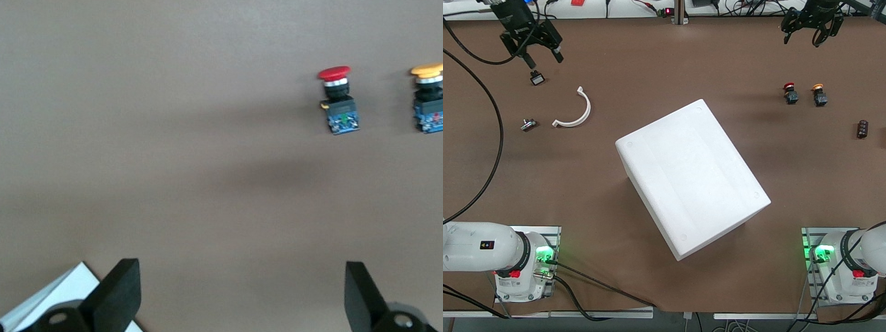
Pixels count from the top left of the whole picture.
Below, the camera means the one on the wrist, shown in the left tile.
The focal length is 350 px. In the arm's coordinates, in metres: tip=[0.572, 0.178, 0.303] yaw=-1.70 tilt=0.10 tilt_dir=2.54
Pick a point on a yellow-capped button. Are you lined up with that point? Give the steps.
Yellow-capped button: at (429, 96)
Where the gripper would land: (268, 140)
Gap right in the picture: about 0.194 m
Gap up in the picture: about 0.058 m
Picture right, in the arm's axes = (cos(yaw), sin(yaw)) = (cos(-1.70), sin(-1.70)) = (-0.129, -0.992)
Picture up, in the arm's axes = (-sin(yaw), cos(yaw)) = (0.992, -0.129)
Move = gap right * picture right + gap up * picture up = 0.194 * (-0.129, -0.992) + 0.058 * (0.992, -0.129) = (0.033, -0.200) m
Goal = tip + move = (0.572, 0.178) + (0.033, -0.200) = (0.605, -0.022) m
Distance to move = sqrt(0.033^2 + (-0.200)^2) = 0.203 m
Lined up (within 0.02 m)? 0.203 >= 0.02, so no
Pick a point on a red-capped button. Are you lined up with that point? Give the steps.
Red-capped button: at (338, 98)
Where the gripper would land: (268, 140)
Gap right in the picture: about 0.087 m
Gap up in the picture: about 0.056 m
Picture right, in the arm's axes = (cos(yaw), sin(yaw)) = (cos(-1.70), sin(-1.70)) = (-0.129, -0.992)
Picture up, in the arm's axes = (-sin(yaw), cos(yaw)) = (0.992, -0.129)
Move = gap right * picture right + gap up * picture up = 0.087 * (-0.129, -0.992) + 0.056 * (0.992, -0.129) = (0.044, -0.094) m
Goal = tip + move = (0.572, 0.178) + (0.044, -0.094) = (0.616, 0.084) m
Distance to move = sqrt(0.044^2 + (-0.094)^2) = 0.104 m
Lined up (within 0.02 m)? 0.104 >= 0.02, so no
